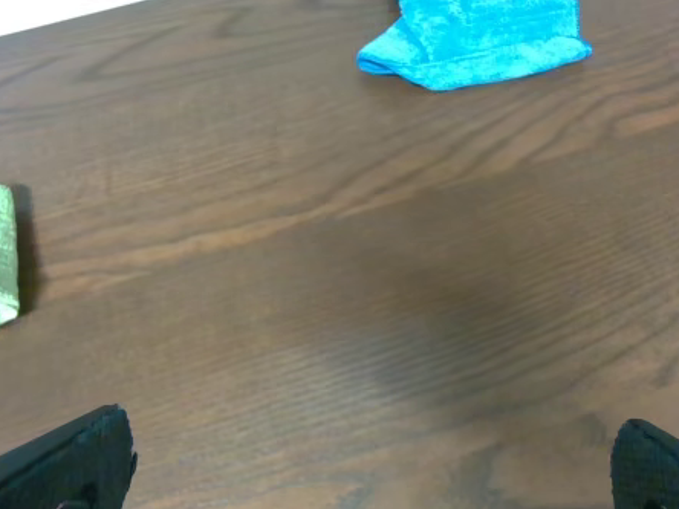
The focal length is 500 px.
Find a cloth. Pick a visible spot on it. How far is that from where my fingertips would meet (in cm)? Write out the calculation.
Where the fingertips would meet: pixel (369, 453), depth ≈ 9.5 cm
Cloth: pixel (461, 42), depth ≈ 41.9 cm
Forward = object depth - fingertip depth = 41.9 - 9.5 = 32.4 cm
Right of the fingertips ≈ 7.7 cm
Down from the fingertips ≈ -23.0 cm
Total distance = √(forward² + right² + down²) = √(32.4² + 7.7² + (-23.0)²) = 40.5 cm
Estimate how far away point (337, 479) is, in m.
0.28
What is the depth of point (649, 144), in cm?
37.4
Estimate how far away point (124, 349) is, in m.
0.33
